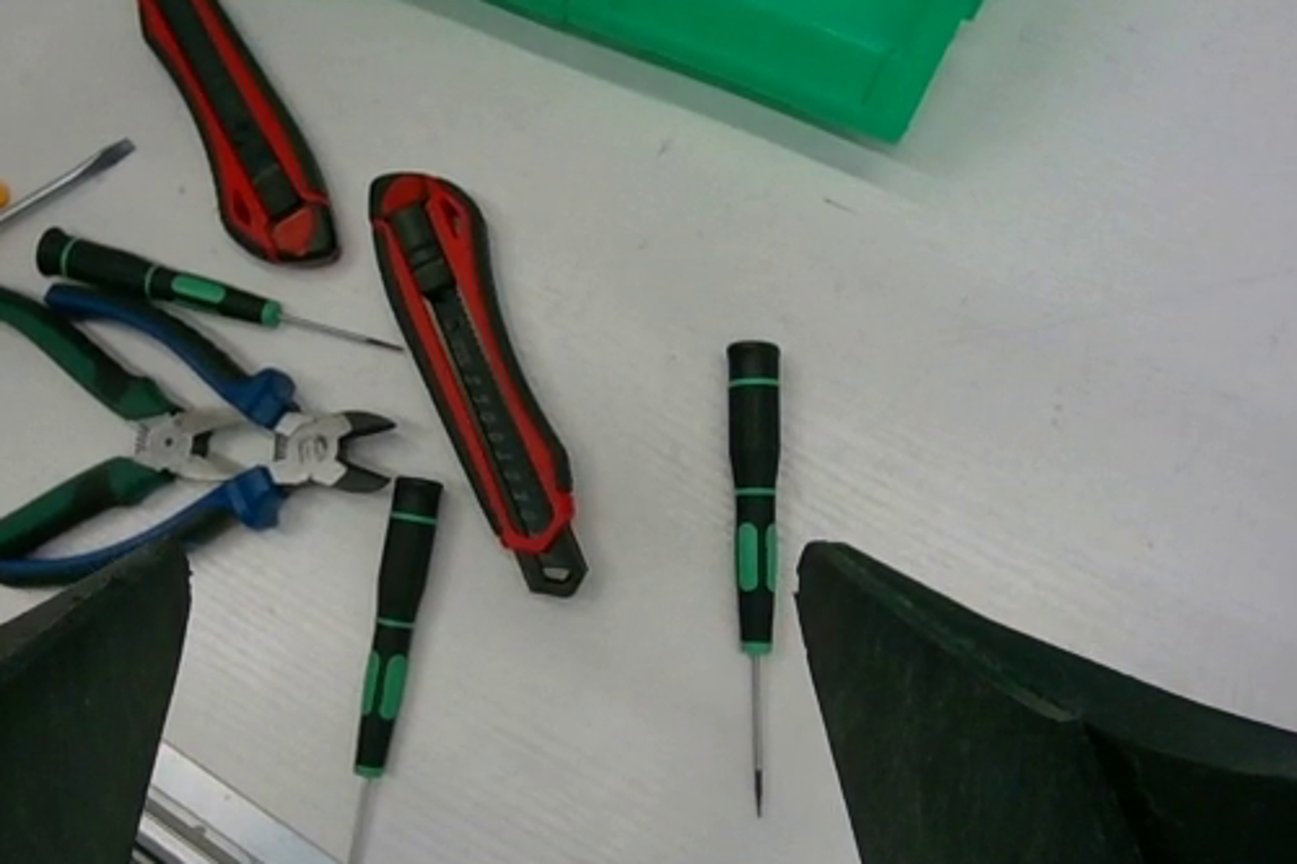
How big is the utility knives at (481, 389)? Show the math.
Real size: about 15.5 cm
Endpoints: (405, 173), (555, 596)
Size in the image = sqrt((555 - 405)^2 + (596 - 173)^2) = 449 px
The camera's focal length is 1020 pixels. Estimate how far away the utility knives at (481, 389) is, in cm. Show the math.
Depth = focal length * real size / size in the image = 1020 * 15.5 / 449 = 35.2 cm
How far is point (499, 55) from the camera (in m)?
0.378
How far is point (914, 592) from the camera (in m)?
0.118
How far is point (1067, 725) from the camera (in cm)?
7.9
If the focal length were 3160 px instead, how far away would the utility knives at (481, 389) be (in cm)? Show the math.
Depth = focal length * real size / size in the image = 3160 * 15.5 / 449 = 109.1 cm
